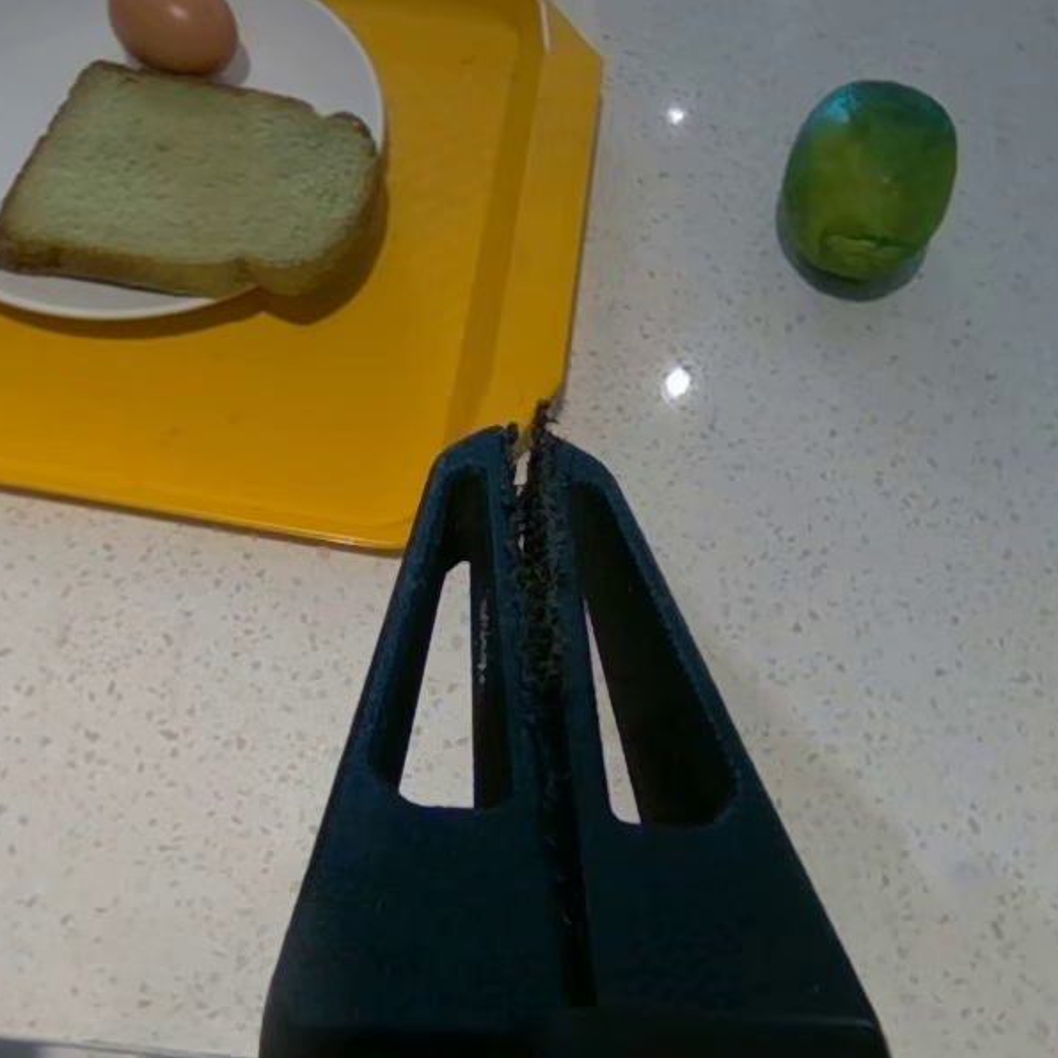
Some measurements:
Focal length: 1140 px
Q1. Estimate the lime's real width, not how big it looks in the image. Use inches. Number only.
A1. 2.4

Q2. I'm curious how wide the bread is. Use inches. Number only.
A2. 5.5

